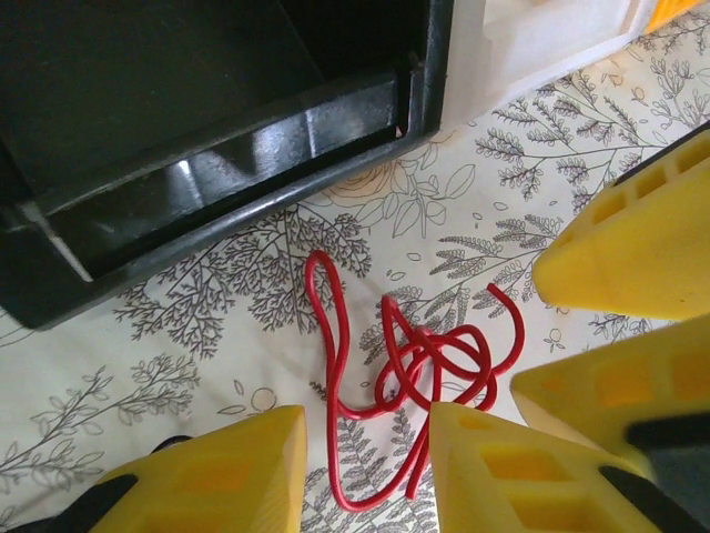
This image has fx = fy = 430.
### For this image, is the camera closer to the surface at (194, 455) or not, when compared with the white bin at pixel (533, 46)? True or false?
True

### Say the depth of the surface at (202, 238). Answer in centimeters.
10.4 centimeters

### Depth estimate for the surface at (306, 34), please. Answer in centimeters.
15.4 centimeters

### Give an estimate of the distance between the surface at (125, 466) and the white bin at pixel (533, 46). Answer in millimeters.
161 millimeters

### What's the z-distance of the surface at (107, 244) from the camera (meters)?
0.091 meters

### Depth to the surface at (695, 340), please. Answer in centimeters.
7.0 centimeters

